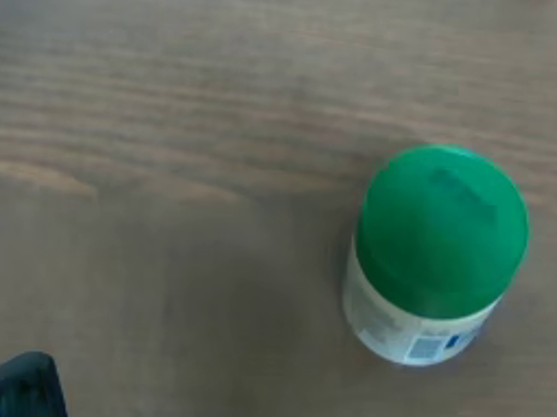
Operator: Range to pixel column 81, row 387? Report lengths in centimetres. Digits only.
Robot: 32.2
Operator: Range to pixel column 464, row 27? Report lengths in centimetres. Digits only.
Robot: 43.1
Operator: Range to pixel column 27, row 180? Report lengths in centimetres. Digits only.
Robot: 37.3
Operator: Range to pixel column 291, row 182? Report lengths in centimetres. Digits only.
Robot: 37.3
